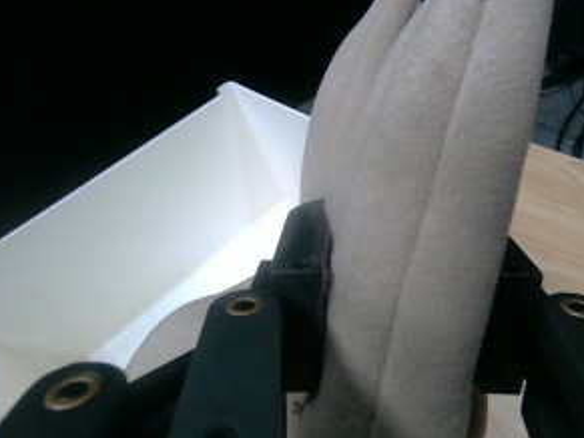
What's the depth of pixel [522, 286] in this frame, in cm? 7.3 cm
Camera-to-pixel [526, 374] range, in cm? 7.3 cm
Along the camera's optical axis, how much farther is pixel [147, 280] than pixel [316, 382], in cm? 34.1 cm
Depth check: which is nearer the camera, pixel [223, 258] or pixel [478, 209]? Pixel [478, 209]
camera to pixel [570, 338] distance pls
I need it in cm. 5.9 cm
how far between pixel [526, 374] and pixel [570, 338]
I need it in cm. 1.7 cm
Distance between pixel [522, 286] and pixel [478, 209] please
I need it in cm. 2.3 cm
